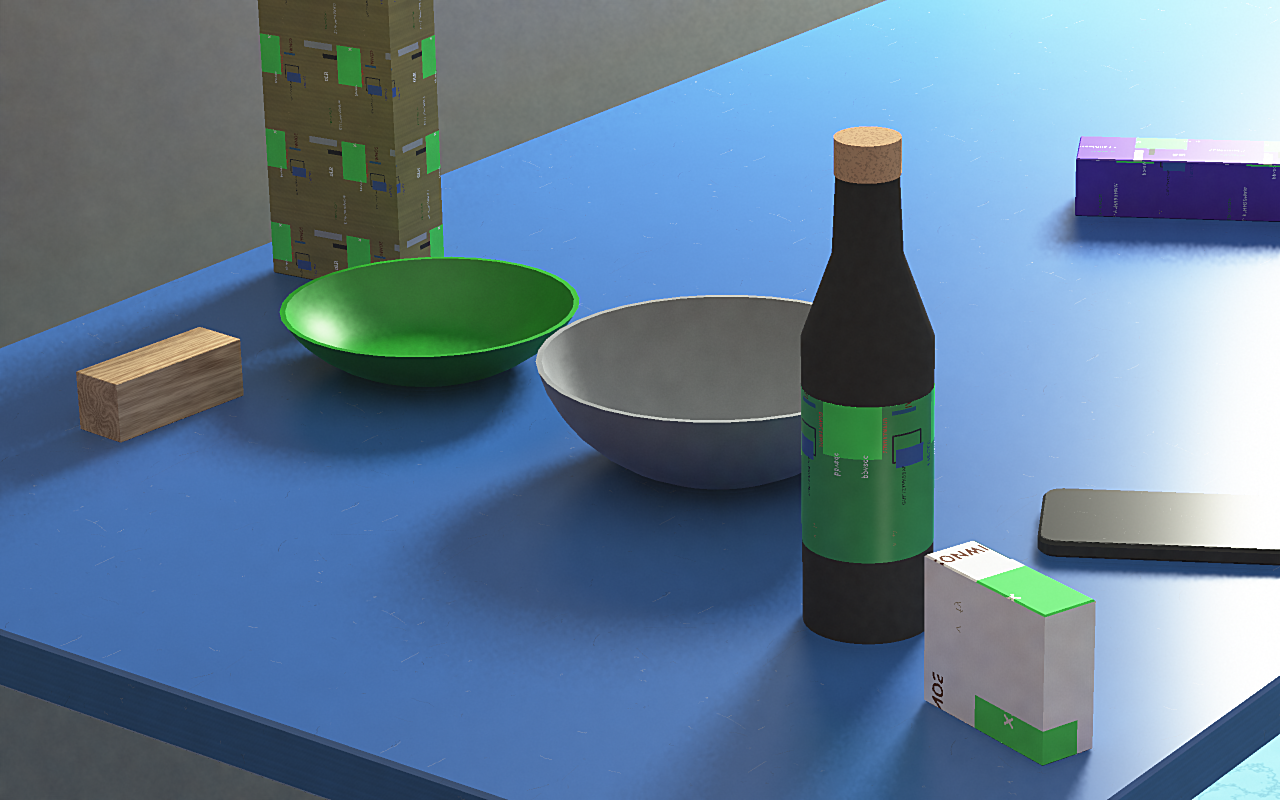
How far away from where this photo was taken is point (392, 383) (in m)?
2.041

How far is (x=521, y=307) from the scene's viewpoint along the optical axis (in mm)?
2123

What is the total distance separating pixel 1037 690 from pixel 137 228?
875mm

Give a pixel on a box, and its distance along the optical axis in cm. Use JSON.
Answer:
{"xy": [1009, 652], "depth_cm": 161.7}

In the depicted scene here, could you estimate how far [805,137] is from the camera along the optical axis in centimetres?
246.5

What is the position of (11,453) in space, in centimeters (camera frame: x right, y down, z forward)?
(-32.5, 2.8, 197.8)

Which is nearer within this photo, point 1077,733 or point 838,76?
point 1077,733

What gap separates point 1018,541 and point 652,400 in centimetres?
24.1

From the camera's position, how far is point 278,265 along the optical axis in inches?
87.91

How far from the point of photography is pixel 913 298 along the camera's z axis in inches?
66.76

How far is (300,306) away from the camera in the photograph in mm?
2099

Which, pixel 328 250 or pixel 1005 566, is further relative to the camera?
pixel 328 250

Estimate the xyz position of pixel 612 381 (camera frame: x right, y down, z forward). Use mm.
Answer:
(-14, -10, 1986)

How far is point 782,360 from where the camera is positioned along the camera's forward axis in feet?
6.568

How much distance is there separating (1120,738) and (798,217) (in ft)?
2.387

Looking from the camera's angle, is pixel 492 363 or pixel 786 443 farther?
pixel 492 363

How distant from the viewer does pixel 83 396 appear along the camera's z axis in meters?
1.998

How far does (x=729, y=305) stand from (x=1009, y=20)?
0.769m
